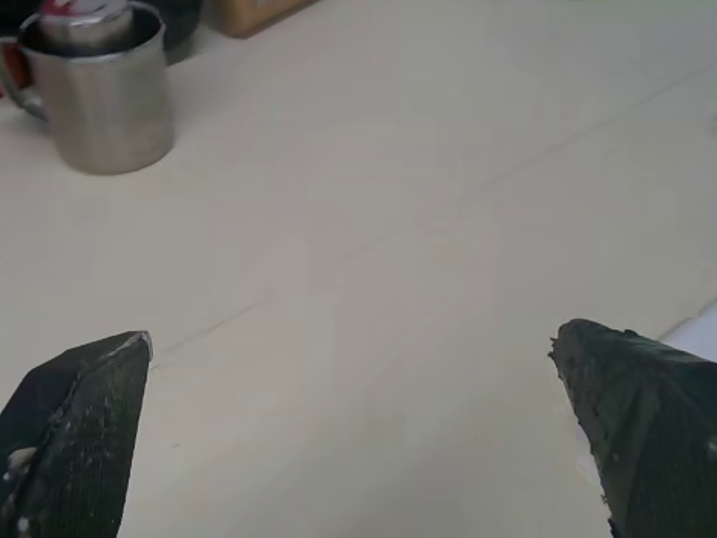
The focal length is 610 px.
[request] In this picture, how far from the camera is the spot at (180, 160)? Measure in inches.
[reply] 14.3 inches
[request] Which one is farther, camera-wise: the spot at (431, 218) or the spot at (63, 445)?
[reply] the spot at (431, 218)
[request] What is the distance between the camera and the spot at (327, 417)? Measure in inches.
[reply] 9.5 inches
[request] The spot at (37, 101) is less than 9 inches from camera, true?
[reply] no
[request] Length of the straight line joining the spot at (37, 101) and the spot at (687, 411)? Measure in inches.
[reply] 16.3 inches
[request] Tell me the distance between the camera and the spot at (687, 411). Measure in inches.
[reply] 2.9 inches
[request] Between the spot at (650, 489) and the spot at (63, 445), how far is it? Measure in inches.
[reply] 2.9 inches
